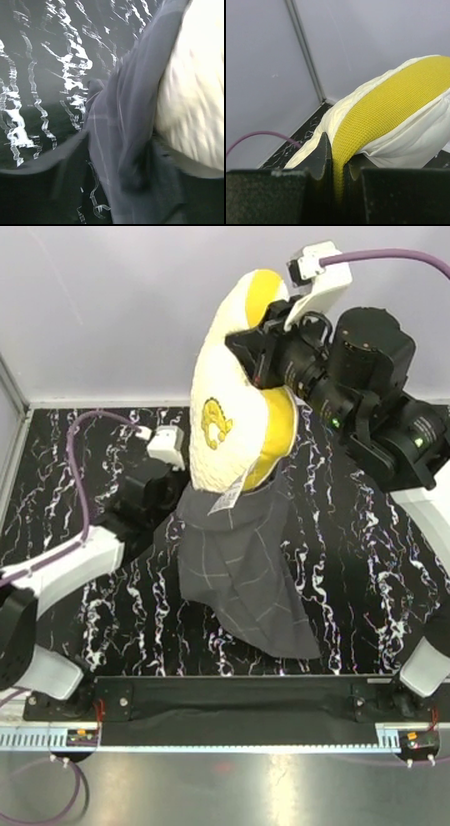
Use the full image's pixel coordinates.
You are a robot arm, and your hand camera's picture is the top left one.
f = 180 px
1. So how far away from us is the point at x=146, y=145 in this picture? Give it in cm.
about 12.6 centimeters
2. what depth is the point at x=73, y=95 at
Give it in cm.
about 31.6 centimeters
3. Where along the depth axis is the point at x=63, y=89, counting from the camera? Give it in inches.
about 12.3 inches
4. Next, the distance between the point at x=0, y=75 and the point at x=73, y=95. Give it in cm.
about 11.6 centimeters
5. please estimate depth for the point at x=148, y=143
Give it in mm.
about 125 millimeters
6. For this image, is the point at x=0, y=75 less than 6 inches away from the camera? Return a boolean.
false
